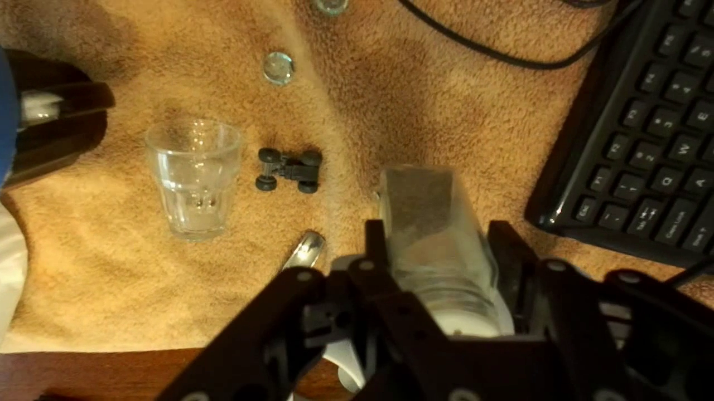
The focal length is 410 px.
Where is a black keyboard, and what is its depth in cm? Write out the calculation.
Position in the image: (664, 151)
Endpoints: (619, 29), (619, 251)
Apparent span = 251 - 29 = 222 px
Physical span ≈ 12.5 cm
Depth = focal length * physical span / apparent span = 410 * 12.5 / 222 = 23.1 cm
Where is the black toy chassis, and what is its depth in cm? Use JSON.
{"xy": [289, 171], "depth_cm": 24.7}
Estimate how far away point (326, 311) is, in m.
0.116
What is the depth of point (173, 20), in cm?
23.6
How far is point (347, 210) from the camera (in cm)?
26.7
